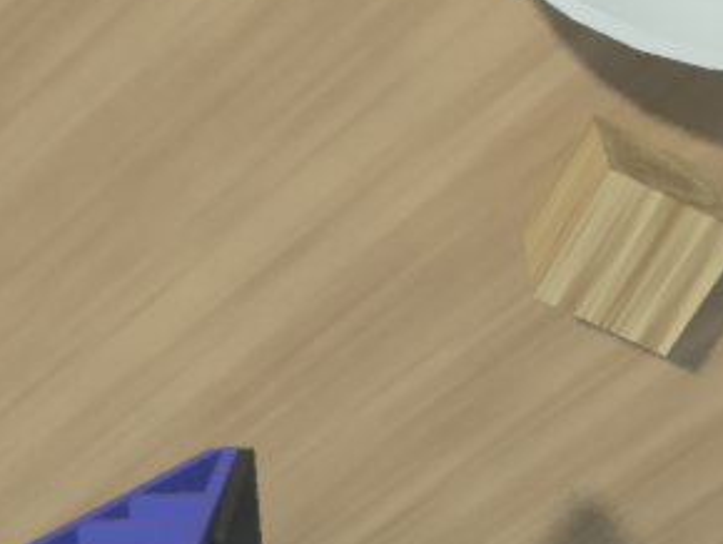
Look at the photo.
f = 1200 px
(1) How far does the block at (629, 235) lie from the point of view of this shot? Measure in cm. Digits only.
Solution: 23.4
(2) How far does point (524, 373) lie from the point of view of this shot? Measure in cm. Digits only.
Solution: 28.6
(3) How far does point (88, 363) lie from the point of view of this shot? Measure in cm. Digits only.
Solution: 29.2
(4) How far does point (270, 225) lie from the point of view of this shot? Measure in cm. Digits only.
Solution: 27.2
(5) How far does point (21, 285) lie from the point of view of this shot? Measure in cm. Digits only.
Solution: 28.3
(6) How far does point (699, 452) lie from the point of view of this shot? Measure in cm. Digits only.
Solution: 29.4
